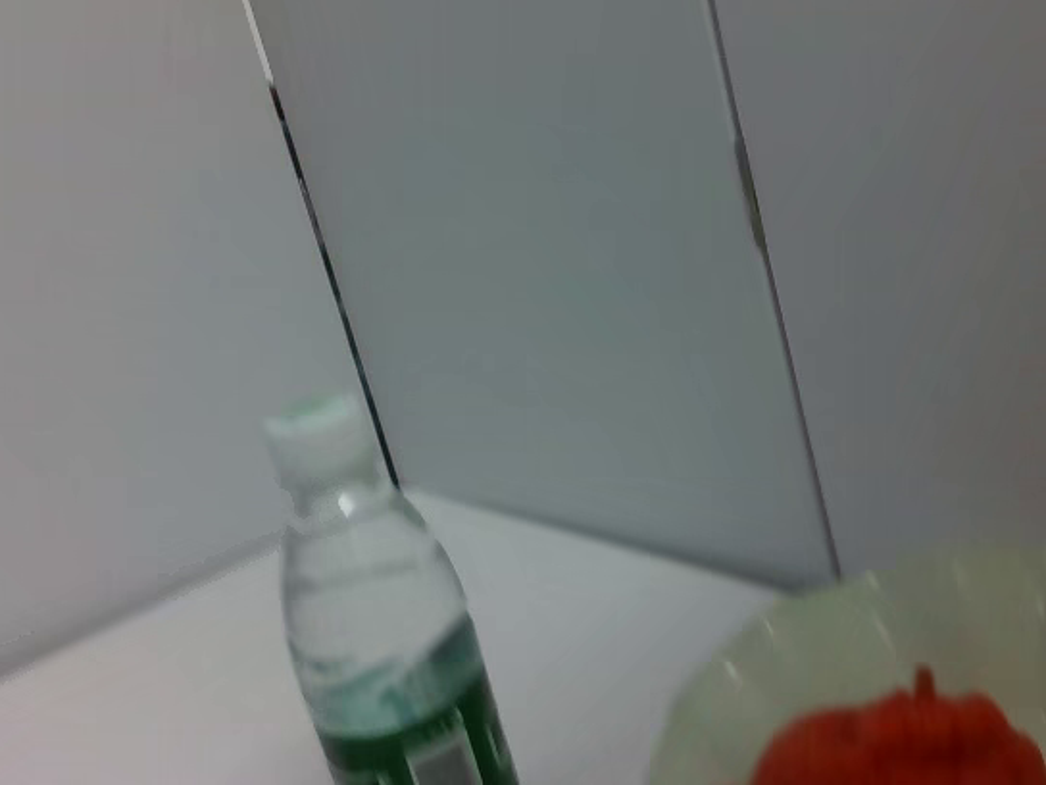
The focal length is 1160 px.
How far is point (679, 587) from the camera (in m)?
0.59
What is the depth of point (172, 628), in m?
0.72
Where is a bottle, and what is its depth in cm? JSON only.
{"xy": [383, 645], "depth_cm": 36.6}
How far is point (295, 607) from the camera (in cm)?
37.7
